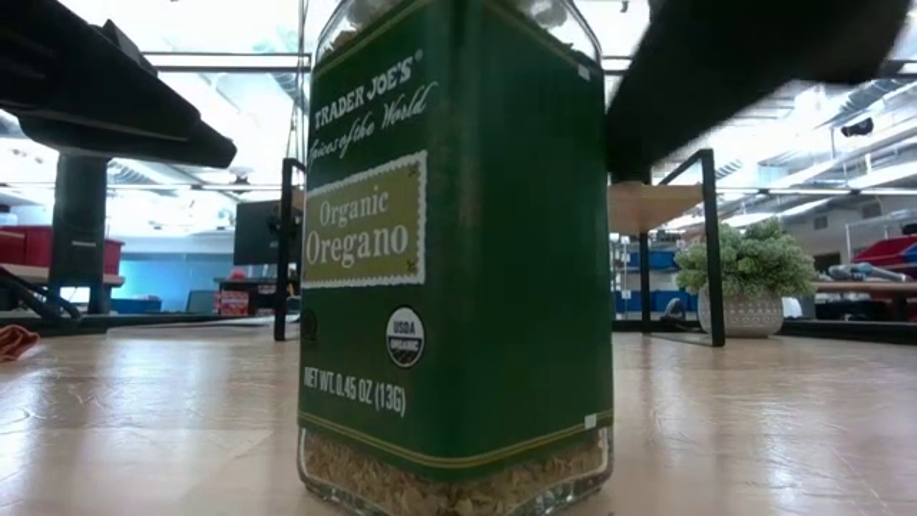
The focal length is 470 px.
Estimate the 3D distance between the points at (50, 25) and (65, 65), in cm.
1.2
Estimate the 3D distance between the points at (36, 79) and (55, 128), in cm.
7.3
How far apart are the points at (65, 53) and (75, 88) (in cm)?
1.0
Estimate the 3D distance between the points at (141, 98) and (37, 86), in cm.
2.5
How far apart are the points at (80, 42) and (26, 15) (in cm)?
1.5
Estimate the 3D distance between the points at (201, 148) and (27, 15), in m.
0.07
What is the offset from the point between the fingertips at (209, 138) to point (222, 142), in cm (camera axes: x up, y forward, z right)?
0.4, 2.1, -0.6
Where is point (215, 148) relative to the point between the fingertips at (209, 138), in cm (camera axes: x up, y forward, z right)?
0.1, 2.1, -0.9
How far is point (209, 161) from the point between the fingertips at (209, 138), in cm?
2.3
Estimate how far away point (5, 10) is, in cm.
13.5
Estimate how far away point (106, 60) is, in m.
0.14
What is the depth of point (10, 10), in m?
0.14
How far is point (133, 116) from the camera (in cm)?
14.7
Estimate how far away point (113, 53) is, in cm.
14.3
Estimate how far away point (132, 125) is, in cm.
15.2
